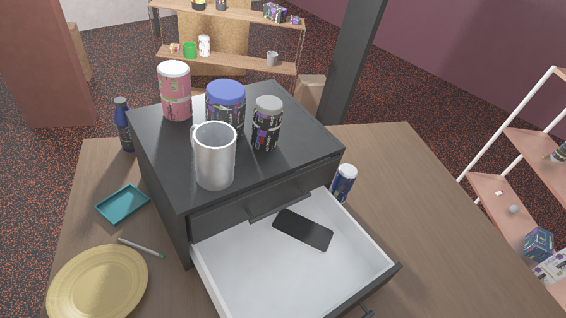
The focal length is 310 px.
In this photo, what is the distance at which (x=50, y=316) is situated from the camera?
1.885 ft

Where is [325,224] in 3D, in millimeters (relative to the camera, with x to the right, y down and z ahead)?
(112, 175, 822)

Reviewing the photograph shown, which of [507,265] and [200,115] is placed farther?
[507,265]

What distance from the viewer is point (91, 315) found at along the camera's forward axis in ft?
1.97

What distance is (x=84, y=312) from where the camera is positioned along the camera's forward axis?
1.976ft

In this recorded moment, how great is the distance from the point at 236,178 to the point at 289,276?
26.9 centimetres

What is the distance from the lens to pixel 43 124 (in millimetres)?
2114

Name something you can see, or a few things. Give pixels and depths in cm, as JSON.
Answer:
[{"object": "phone", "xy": [302, 230], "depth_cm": 78.8}, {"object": "tray", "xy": [122, 204], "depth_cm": 78.4}, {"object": "jar", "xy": [266, 122], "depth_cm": 61.7}, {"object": "plate", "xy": [98, 284], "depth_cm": 64.2}]

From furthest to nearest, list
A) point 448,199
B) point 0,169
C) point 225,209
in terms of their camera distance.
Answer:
point 0,169
point 448,199
point 225,209

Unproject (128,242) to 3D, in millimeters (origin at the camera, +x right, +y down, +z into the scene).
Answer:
(-359, 194, 713)

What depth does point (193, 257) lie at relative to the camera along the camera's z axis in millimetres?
671

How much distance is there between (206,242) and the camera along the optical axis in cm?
73.2

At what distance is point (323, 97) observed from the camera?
2.41 metres

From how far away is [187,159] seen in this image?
0.63 meters

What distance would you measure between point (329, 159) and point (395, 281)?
34.5cm

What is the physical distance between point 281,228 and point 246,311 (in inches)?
8.44

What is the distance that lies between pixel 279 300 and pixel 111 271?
369 millimetres

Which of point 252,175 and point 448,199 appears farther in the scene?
point 448,199
